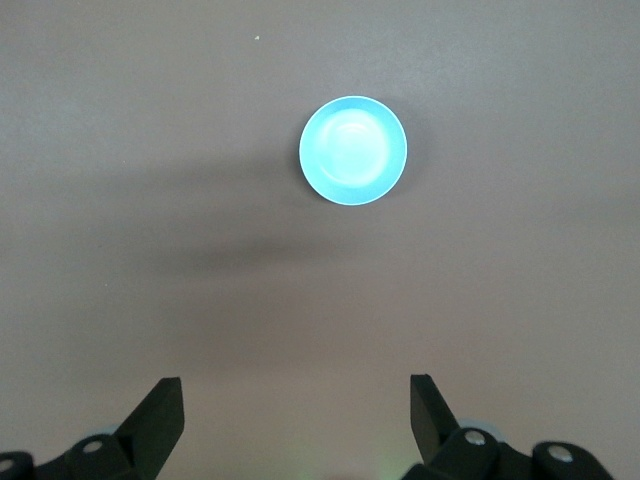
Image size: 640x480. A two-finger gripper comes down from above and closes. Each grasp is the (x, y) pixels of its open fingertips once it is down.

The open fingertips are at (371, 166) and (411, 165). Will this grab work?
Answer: Yes

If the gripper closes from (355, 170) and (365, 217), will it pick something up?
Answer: Yes

